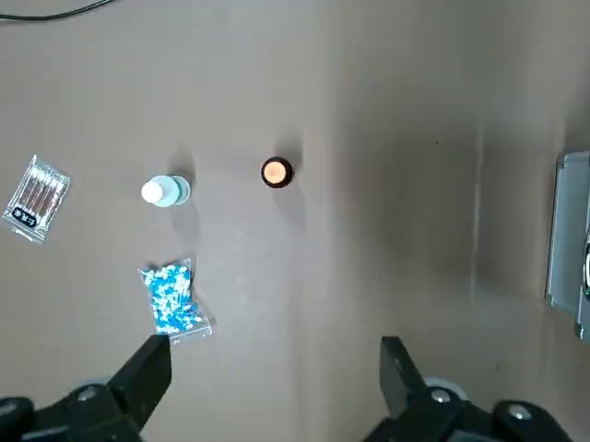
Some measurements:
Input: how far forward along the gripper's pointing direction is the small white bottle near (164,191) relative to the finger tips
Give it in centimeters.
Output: 34.9 cm
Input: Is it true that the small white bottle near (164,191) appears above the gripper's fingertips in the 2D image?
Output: yes
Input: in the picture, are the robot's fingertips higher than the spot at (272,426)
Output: yes
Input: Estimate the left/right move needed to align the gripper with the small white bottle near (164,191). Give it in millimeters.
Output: 182 mm to the left
